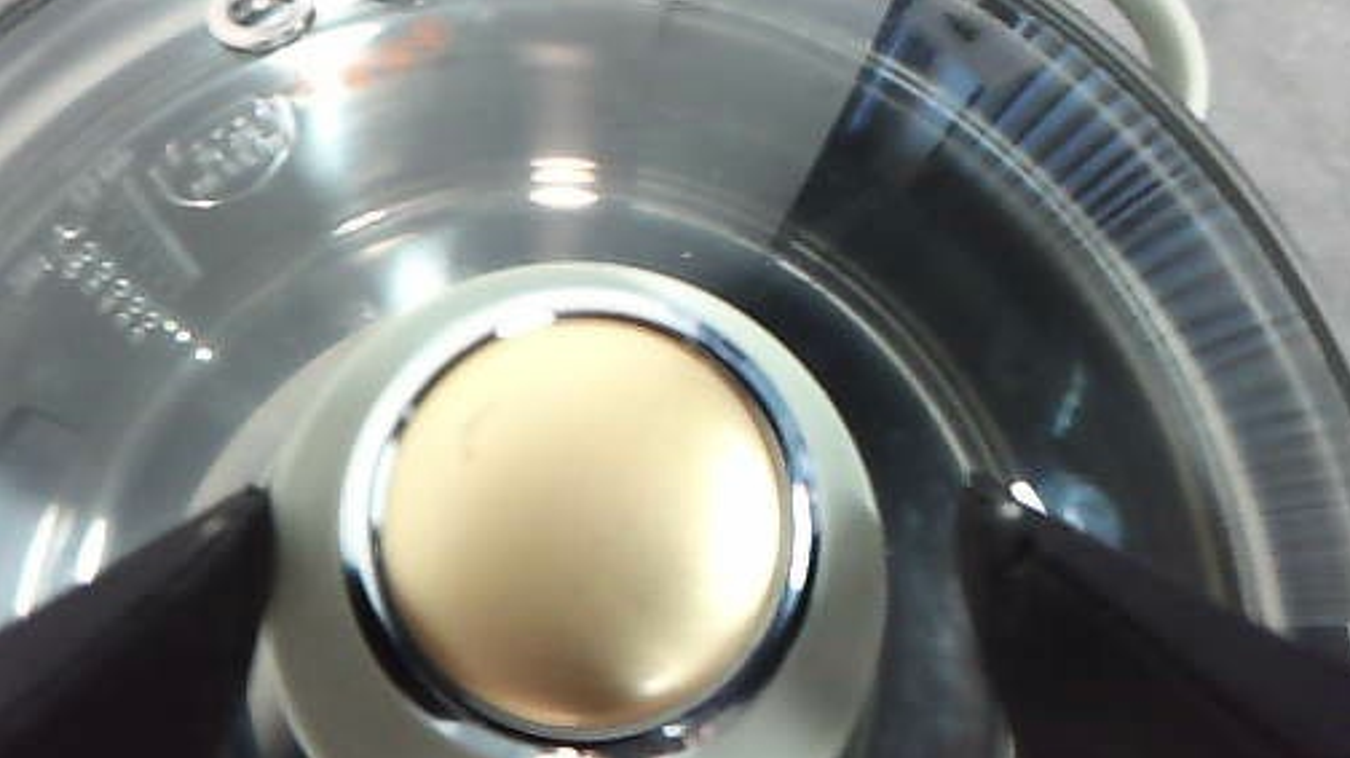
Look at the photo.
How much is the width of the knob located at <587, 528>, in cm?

3.9

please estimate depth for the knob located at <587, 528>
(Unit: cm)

11.4

